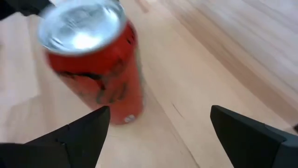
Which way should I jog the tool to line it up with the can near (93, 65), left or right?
Easy: left.
